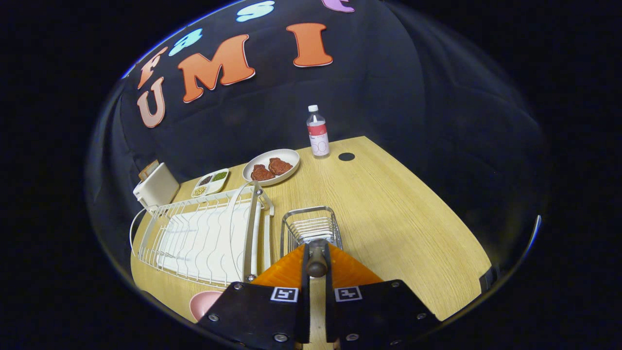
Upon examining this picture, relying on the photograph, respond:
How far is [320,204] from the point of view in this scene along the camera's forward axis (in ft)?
1.110

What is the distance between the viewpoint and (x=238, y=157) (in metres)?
0.641

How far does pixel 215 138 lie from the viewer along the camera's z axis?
563 millimetres

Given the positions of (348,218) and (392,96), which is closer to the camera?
(348,218)

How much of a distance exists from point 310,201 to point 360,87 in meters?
0.539

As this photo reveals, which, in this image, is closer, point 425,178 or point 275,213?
point 275,213

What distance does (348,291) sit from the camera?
62mm

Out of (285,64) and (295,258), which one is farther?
(285,64)

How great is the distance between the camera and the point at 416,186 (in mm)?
321

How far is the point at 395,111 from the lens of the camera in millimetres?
585

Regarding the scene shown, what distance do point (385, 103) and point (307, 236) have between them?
2.154 ft

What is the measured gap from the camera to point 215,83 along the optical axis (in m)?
0.405

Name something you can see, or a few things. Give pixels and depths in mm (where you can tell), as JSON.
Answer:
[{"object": "wooden table", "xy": [403, 218], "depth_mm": 261}, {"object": "white box", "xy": [155, 187]}, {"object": "water bottle", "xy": [318, 132]}, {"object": "small wire basket", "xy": [311, 224]}, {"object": "pink plate", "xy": [204, 303]}, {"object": "spoon", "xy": [316, 265], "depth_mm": 95}]

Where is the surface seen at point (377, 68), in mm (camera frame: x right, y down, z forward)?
(255, -531, 451)

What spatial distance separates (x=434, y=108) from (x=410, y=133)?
206 mm

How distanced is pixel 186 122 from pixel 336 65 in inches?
26.66

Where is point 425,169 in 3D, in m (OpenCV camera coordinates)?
(0.597, -0.071, 0.717)

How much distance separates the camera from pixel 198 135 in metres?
0.534
